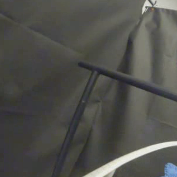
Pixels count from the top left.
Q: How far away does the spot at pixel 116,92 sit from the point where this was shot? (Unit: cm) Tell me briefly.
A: The spot at pixel 116,92 sits 102.0cm from the camera.
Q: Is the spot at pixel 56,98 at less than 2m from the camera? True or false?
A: true
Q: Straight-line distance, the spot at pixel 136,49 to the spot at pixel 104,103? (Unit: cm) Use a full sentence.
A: A string stretched from the spot at pixel 136,49 to the spot at pixel 104,103 would measure 41.3cm.
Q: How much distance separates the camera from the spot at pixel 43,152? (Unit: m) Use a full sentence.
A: From where the picture was taken, the spot at pixel 43,152 is about 0.880m away.
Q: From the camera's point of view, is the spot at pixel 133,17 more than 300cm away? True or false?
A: false
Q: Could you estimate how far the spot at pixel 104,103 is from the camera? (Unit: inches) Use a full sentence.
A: From the viewpoint of this photo, the spot at pixel 104,103 is 40.8in away.
